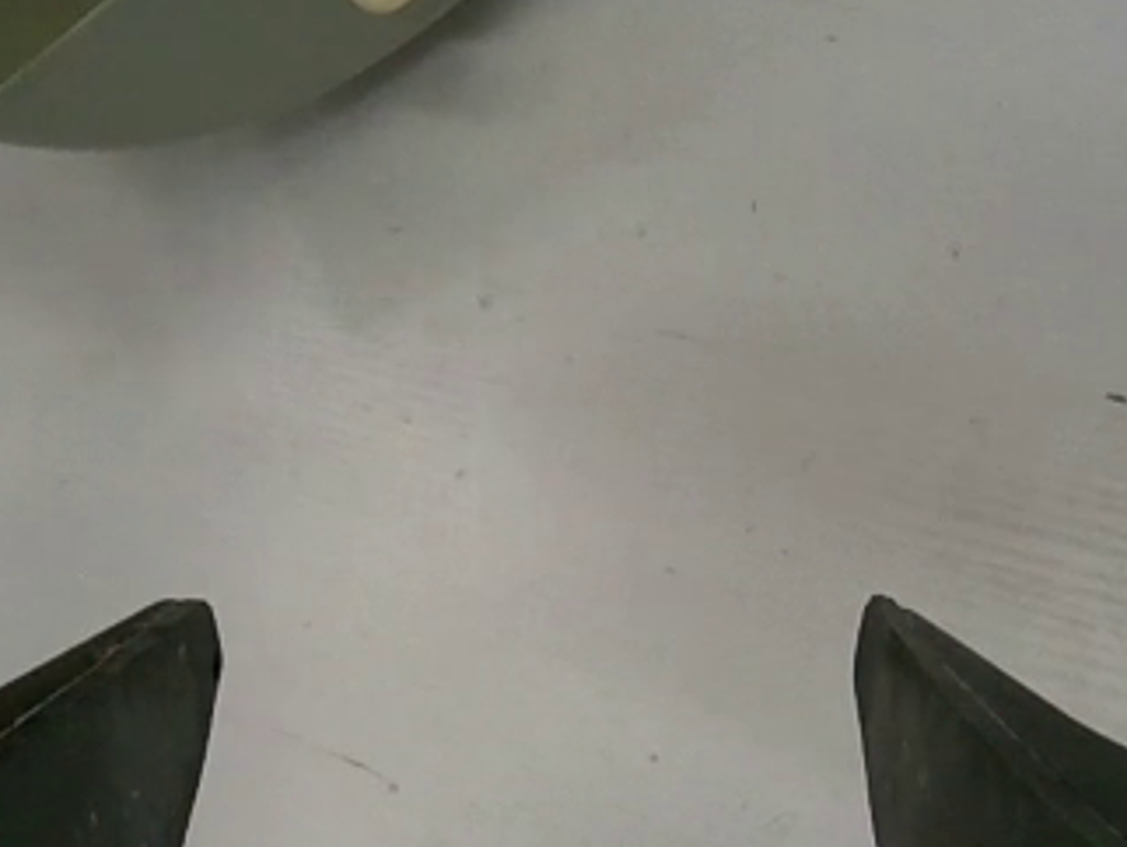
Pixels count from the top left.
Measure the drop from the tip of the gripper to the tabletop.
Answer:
180 millimetres
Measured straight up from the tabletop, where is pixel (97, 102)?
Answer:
77 millimetres
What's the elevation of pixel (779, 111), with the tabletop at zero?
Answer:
0 millimetres
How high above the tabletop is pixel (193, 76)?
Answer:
64 millimetres
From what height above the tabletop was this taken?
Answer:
314 millimetres
